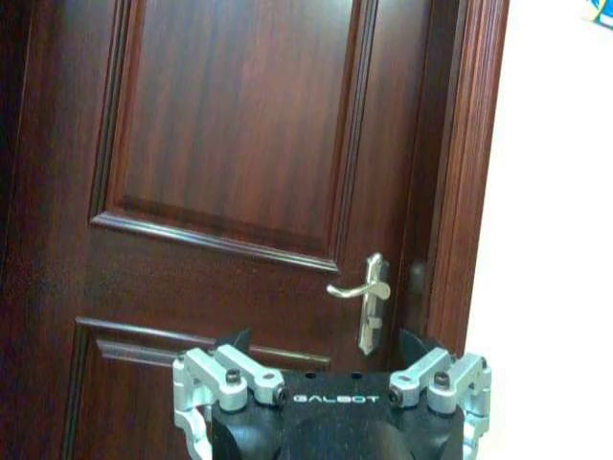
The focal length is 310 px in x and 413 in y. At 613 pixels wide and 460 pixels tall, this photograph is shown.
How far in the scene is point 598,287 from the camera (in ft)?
1.831

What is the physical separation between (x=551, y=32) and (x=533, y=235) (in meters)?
0.264

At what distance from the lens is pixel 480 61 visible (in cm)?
49.7

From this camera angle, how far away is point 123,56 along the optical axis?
19.82 inches

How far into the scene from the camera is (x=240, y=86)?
54.0 cm

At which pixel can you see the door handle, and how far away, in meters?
[367,293], 0.564 meters

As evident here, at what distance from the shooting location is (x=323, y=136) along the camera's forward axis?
56.7cm

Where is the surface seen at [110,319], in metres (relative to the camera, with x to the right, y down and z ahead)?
(-0.331, 0.104, 0.505)

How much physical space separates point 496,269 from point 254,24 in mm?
521

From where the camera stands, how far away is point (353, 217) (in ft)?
1.895

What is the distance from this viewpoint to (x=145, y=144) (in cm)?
51.5

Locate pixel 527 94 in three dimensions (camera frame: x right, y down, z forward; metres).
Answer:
(0.366, -0.179, 0.529)

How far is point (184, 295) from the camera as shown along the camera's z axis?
524 millimetres

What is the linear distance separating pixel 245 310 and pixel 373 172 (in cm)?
29.8

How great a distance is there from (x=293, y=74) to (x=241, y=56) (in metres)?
0.092
